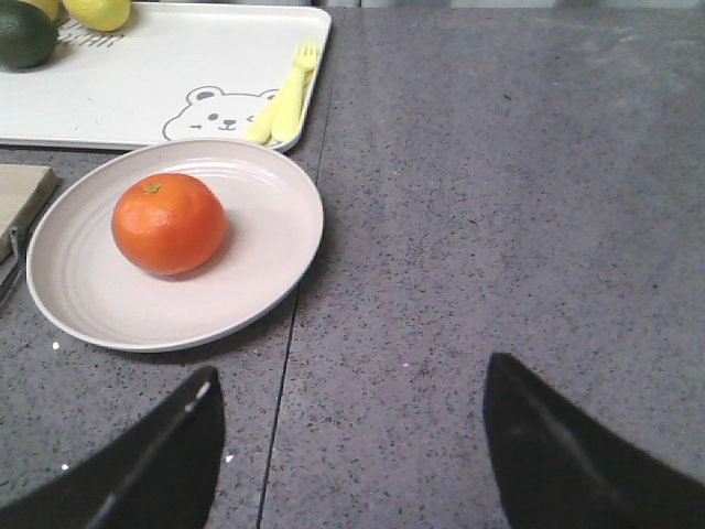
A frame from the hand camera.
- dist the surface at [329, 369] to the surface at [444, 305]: 8.7 centimeters
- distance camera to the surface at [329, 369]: 32.6 centimeters
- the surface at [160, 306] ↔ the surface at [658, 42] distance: 56.8 centimeters
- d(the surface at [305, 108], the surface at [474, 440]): 32.5 centimeters
